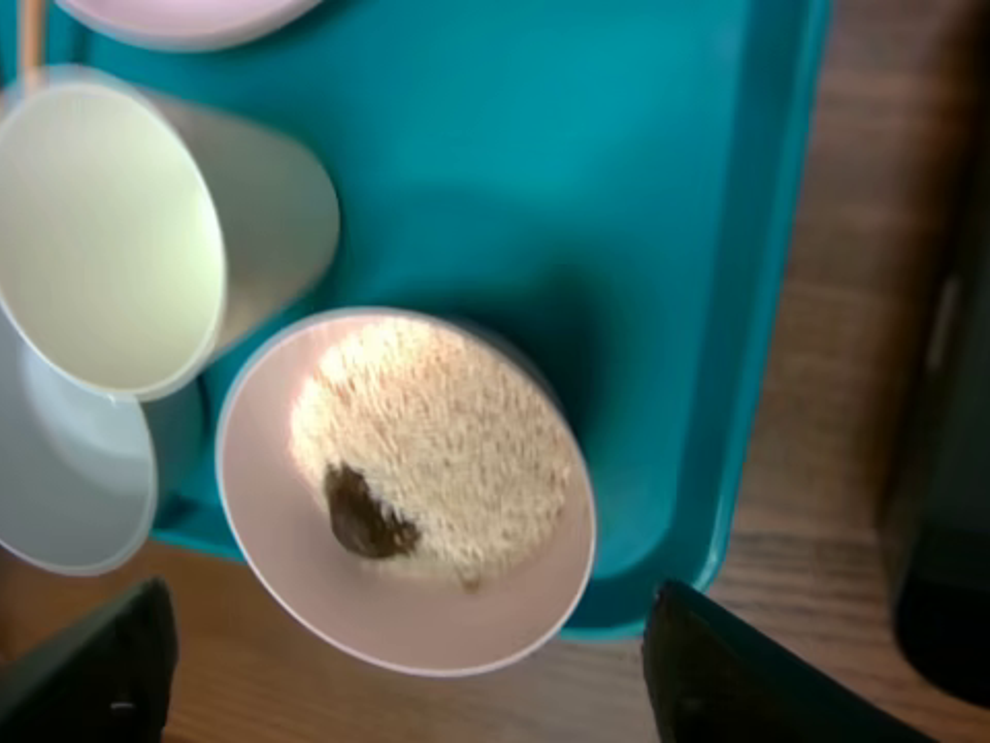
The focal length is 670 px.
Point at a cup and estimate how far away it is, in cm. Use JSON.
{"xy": [157, 207], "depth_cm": 16.0}
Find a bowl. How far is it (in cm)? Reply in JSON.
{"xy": [423, 628], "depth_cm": 22.6}
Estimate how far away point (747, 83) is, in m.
0.175
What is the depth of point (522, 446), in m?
0.215
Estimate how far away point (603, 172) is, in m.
0.194
